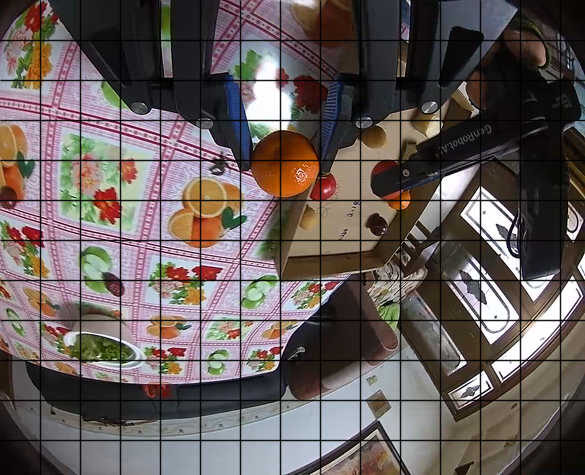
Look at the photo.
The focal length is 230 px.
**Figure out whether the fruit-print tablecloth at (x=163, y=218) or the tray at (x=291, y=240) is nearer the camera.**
the fruit-print tablecloth

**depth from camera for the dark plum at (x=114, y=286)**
209 mm

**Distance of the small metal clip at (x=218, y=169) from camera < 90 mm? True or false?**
false

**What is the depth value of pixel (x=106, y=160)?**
143 mm

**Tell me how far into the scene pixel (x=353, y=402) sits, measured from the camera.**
1630 mm

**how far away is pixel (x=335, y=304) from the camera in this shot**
1416 mm

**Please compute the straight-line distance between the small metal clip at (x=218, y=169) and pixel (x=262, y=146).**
100 mm

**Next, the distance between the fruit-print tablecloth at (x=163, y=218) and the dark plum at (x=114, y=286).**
119 mm

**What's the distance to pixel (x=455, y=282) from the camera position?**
2240 mm

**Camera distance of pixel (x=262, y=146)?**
110 mm

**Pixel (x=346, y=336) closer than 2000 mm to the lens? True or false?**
true

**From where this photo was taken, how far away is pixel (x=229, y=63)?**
137 mm

